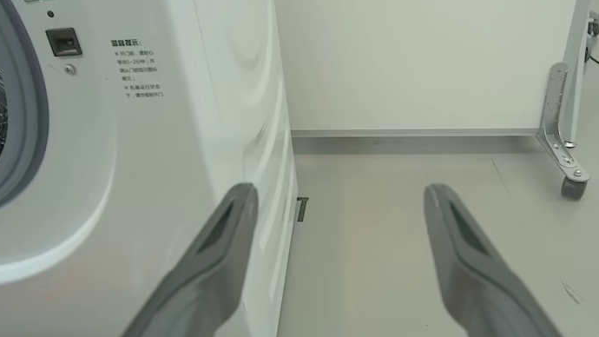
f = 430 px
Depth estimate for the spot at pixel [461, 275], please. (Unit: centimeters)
Roughly 8.2cm.
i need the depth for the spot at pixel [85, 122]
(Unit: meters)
About 0.358m.
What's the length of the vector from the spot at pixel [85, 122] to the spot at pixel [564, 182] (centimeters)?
roughly 83.4cm
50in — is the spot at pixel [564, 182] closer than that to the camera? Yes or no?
Yes.
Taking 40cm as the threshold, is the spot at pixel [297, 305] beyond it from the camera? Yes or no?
Yes.
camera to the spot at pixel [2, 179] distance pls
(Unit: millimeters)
395mm from the camera.
